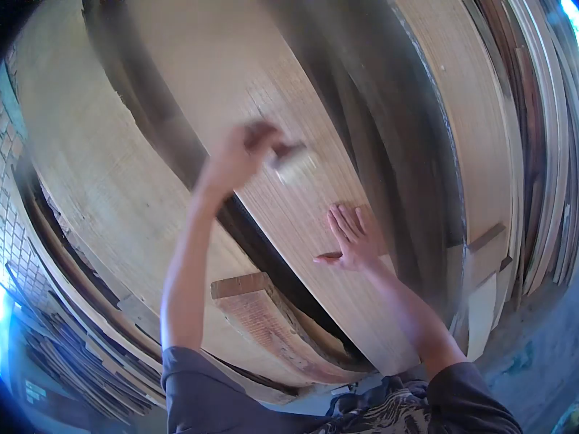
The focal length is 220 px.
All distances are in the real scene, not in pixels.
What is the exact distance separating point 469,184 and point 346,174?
0.340 m

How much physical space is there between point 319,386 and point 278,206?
138.5cm

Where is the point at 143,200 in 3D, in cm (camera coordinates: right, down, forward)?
(-35.6, -4.2, 45.9)

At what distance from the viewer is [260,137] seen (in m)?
0.288

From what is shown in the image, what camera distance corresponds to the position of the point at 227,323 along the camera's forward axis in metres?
0.626

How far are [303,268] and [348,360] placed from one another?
0.804 meters

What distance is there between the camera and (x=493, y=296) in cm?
56.9

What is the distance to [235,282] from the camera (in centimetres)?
58.9

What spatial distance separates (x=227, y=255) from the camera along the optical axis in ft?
1.834

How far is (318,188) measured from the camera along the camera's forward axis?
453 millimetres

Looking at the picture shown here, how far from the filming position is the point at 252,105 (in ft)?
1.217

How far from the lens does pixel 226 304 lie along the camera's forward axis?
0.566m

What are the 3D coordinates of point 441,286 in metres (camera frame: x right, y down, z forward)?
(0.652, 0.303, 0.769)

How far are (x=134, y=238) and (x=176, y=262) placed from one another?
365 millimetres

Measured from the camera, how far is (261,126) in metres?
0.281

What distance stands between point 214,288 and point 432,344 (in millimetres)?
551

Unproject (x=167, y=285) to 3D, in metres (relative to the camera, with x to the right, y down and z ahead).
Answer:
(-0.175, 0.096, 0.272)

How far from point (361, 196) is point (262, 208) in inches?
8.40
